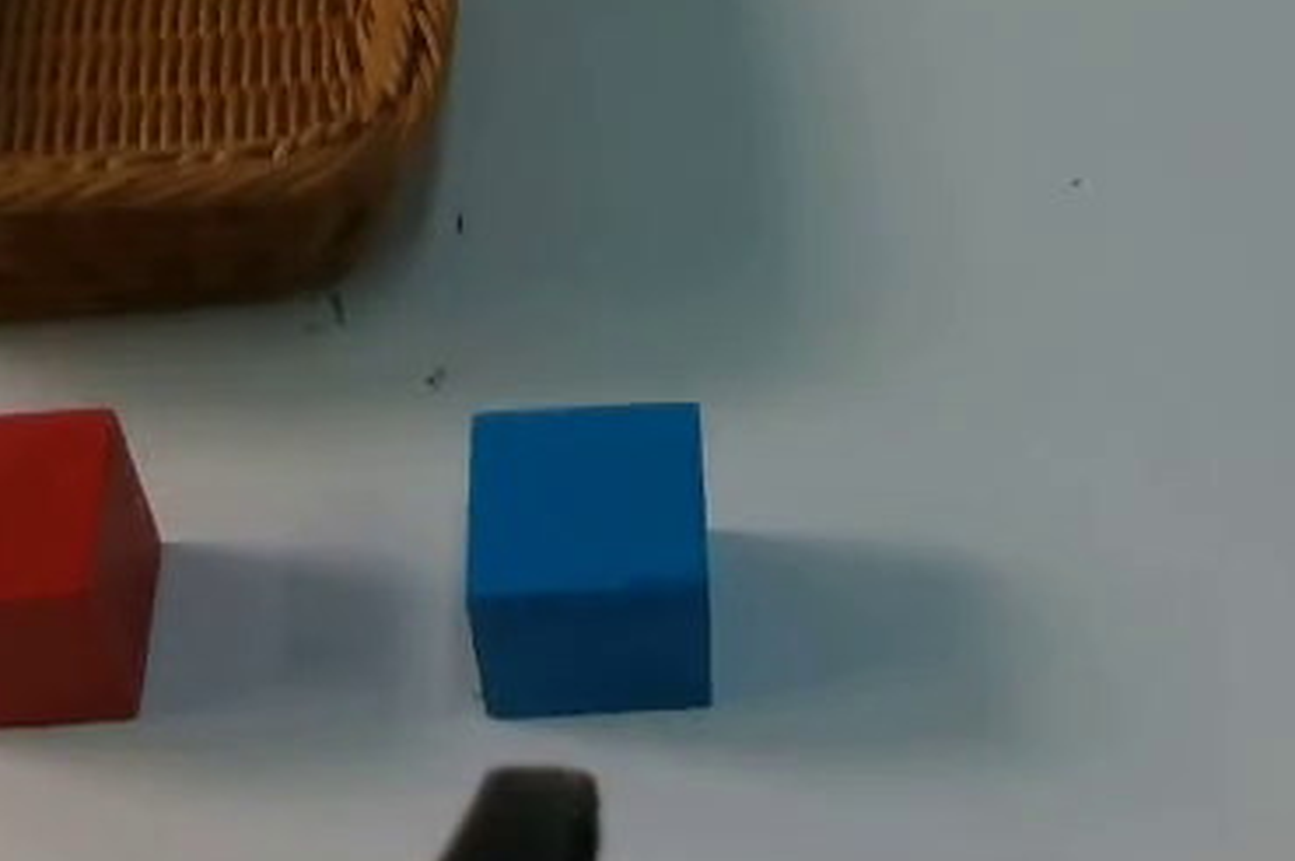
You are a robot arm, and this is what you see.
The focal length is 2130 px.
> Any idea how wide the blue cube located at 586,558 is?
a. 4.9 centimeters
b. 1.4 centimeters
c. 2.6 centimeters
a
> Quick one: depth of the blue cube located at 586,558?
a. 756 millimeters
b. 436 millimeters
b
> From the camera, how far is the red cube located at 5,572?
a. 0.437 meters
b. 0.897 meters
a
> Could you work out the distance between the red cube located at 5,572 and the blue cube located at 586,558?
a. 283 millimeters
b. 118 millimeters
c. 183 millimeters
b
